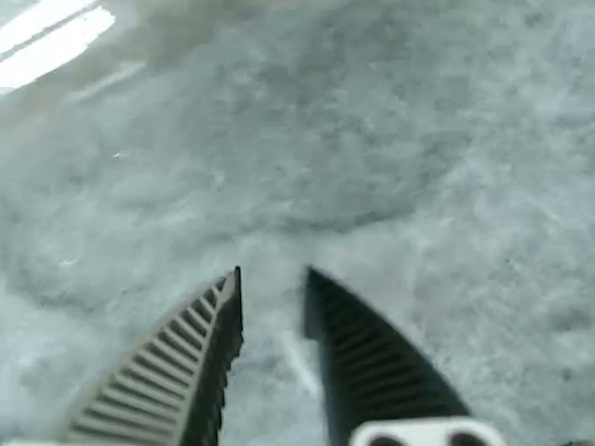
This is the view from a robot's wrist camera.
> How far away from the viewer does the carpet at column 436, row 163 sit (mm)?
Somewhere near 142 millimeters.
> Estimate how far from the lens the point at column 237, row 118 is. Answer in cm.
About 13.4 centimeters.
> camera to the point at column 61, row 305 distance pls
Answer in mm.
149 millimeters, roughly.
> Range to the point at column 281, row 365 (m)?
Roughly 0.161 meters from the viewpoint.
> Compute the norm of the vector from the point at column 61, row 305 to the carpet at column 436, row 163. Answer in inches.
About 4.7 inches, straight-line.
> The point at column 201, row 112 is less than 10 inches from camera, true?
Yes.
